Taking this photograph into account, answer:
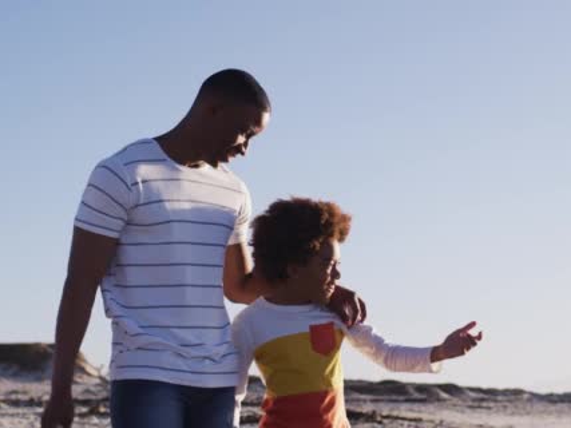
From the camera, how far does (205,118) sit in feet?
12.4

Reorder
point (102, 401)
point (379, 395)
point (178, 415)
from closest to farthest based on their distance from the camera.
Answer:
point (178, 415) < point (102, 401) < point (379, 395)

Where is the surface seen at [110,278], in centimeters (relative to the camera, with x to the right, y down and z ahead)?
(-52, 19, 367)

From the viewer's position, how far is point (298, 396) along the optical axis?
4065 millimetres

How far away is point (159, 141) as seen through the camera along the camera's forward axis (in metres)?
3.81

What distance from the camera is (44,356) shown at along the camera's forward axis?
24.2 metres

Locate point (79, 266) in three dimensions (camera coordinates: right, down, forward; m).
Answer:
(-0.59, 0.15, 3.58)

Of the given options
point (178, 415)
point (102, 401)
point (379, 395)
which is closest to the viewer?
point (178, 415)

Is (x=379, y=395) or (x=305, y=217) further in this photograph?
(x=379, y=395)

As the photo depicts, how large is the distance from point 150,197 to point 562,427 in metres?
15.0

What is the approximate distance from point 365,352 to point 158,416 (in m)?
1.09

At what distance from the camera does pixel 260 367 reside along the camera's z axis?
13.7 ft

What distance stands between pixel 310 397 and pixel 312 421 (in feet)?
0.27

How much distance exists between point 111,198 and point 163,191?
0.55 ft

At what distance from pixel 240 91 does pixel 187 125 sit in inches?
7.6

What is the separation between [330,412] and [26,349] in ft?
68.3

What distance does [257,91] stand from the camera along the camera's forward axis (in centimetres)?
380

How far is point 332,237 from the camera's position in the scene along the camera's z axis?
416cm

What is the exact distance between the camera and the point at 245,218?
159 inches

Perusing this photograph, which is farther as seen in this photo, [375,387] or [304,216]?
[375,387]

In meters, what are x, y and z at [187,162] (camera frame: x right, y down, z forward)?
(-0.30, -0.16, 3.80)

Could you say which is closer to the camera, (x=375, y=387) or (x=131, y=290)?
(x=131, y=290)

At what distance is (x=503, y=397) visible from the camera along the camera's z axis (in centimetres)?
2543
